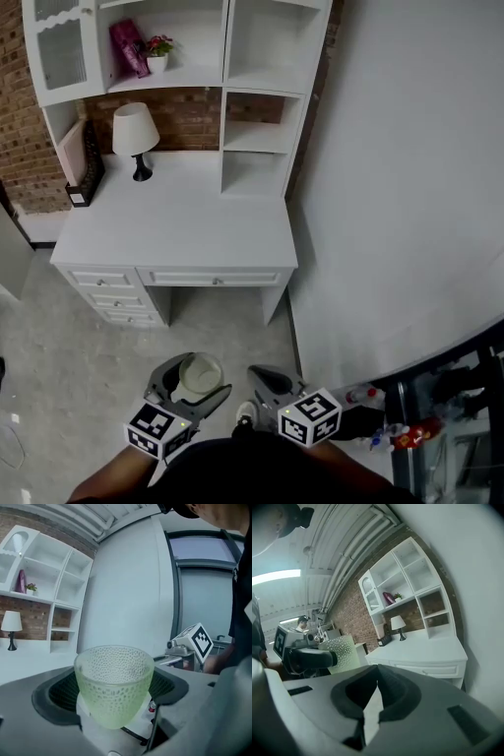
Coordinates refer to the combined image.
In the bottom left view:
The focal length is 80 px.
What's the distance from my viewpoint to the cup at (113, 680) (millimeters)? I'd say 99 mm.
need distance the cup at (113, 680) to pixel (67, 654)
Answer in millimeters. Looks like 823 mm.
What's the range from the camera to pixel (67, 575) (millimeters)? 590 mm, roughly.
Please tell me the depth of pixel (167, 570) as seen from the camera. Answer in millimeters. Around 502 mm.
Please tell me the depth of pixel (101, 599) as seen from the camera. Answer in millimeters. It's roughly 903 mm from the lens.
